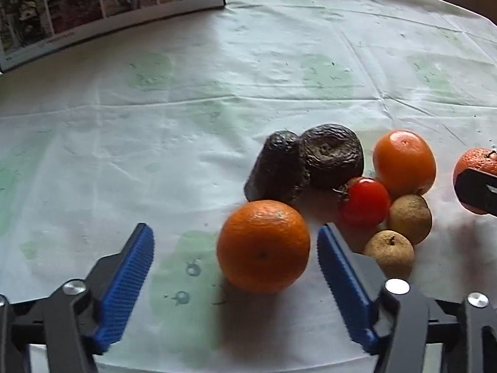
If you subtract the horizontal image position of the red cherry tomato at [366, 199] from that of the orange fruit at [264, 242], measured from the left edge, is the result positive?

no

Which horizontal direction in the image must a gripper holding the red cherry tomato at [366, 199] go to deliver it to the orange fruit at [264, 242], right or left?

left

